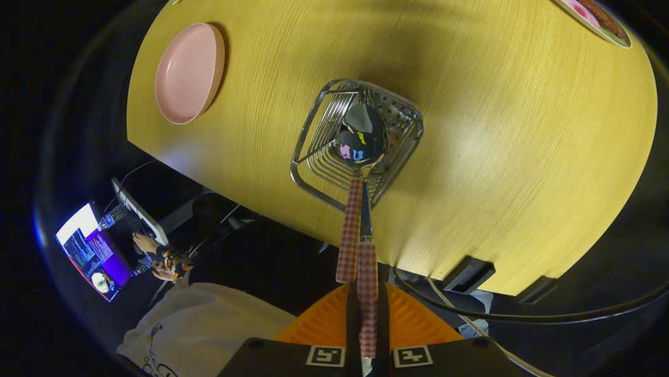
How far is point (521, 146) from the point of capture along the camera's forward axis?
0.578 feet

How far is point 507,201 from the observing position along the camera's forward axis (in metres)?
0.208

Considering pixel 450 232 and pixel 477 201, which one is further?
pixel 450 232

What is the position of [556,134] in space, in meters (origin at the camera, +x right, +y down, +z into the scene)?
(0.233, -0.074, 0.151)

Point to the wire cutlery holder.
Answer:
(338,166)

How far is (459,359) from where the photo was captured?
0.147ft

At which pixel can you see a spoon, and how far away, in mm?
(362, 135), 166 mm

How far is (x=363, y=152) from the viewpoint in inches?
6.69

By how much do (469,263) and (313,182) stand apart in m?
0.250

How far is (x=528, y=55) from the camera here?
0.414 feet

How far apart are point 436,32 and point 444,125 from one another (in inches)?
4.55

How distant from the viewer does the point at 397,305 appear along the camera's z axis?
0.099m

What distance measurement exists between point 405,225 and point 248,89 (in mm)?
294

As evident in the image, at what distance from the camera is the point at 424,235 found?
26.9 centimetres

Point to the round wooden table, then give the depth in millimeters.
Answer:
(512, 147), 181 millimeters

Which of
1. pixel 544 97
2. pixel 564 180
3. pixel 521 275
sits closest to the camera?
pixel 544 97

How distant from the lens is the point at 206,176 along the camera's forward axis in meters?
0.390

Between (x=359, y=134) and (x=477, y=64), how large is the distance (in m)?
0.148

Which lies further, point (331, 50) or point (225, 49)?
point (225, 49)

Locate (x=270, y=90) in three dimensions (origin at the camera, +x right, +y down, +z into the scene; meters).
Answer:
(-0.085, -0.141, 0.257)

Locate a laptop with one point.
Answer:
[91,254]
